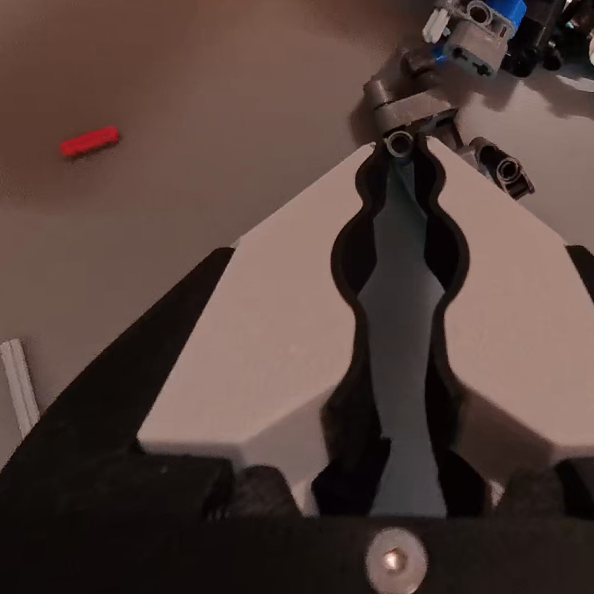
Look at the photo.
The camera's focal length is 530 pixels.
Which one is less deep in the scene, the spot at 124,468 or the spot at 421,405?

spot at 124,468

If you measured straight from the spot at 124,468 to the spot at 362,529 with a ruler, what would you get, in centimetres? Round it. Number only.

3

Tell me which of the spot at 324,328 and the spot at 329,564 sits nearer to the lens.

spot at 329,564

Is the distance from the camera to the spot at 208,172 greater than the distance to the spot at 513,241?

Yes

what depth is the spot at 362,529 at
In centimetres, please. Round it. Number only.

6

I'm wondering how far the spot at 324,328 is from the spot at 421,405. In centimetres, please. Round it. Number only.

9

